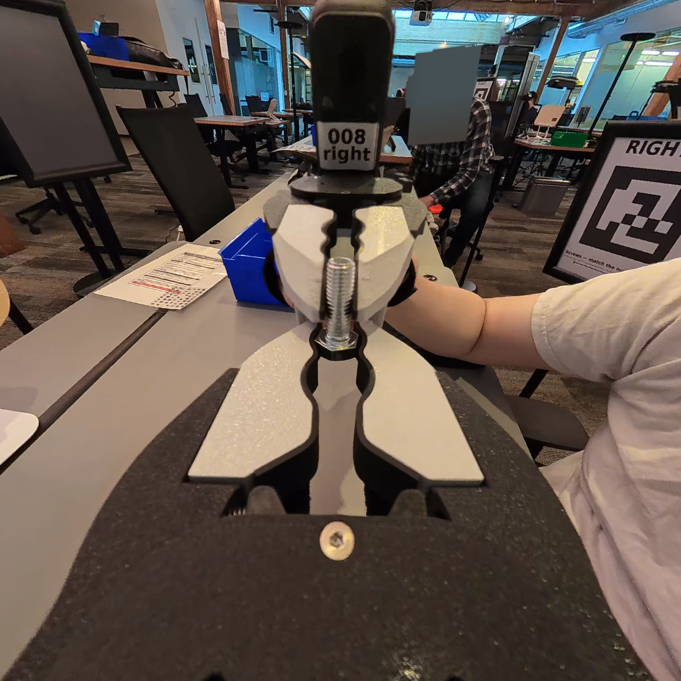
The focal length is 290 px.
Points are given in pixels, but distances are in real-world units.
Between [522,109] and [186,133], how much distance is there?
1.783m

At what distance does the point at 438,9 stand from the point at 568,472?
763.8 cm

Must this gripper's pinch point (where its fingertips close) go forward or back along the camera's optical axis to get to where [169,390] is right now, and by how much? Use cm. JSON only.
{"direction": "forward", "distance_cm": 24.7}

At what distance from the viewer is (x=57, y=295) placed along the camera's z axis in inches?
70.84

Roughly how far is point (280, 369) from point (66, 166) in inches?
37.22

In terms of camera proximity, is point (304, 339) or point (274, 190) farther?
point (274, 190)

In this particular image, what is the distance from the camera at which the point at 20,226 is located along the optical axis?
8.618 ft

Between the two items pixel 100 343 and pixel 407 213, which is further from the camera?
pixel 100 343

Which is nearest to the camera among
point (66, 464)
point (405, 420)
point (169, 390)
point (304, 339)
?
point (405, 420)

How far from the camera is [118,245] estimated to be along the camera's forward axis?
2243mm

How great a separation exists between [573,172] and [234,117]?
5259 millimetres

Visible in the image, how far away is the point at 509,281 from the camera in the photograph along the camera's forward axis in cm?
225.0

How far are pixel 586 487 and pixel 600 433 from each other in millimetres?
63

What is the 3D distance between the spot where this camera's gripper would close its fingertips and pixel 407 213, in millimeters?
72

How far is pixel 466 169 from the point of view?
5.280 ft

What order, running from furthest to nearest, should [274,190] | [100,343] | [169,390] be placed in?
[274,190]
[100,343]
[169,390]

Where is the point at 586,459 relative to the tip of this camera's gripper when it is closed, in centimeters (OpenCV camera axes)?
(28.2, 14.3, 18.2)

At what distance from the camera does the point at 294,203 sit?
0.168 metres

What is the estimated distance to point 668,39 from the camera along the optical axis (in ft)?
14.140

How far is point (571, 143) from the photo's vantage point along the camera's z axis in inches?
133.87

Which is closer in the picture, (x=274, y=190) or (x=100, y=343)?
(x=100, y=343)

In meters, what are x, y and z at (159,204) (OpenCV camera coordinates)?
(-2.139, -1.611, 3.375)

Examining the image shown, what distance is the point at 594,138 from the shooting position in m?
3.669

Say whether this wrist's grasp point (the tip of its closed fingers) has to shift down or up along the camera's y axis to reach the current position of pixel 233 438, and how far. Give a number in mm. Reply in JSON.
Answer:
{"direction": "down", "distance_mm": 32}

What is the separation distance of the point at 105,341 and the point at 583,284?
2.203 ft

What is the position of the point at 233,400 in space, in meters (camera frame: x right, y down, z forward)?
(-0.031, 0.017, 0.082)

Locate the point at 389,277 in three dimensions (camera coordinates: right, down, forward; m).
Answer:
(0.020, -0.025, 0.115)
